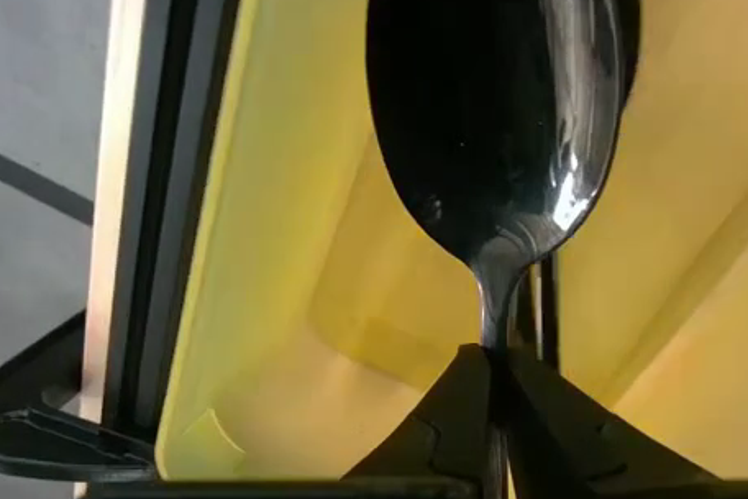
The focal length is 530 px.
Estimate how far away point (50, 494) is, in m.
1.87
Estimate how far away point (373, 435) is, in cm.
18.8
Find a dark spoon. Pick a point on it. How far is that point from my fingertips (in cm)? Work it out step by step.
Where the fingertips would meet: pixel (497, 368), depth: about 11.0 cm
Dark spoon: pixel (496, 56), depth: about 8.7 cm
Forward = object depth - fingertip depth = 8.7 - 11.0 = -2.3 cm
Right of the fingertips: about -0.2 cm
Down from the fingertips: about -5.5 cm
Distance = sqrt(forward^2 + right^2 + down^2) = sqrt((-2.3)^2 + (-0.2)^2 + (-5.5)^2) = 6.0 cm
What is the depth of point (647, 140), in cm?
13.6
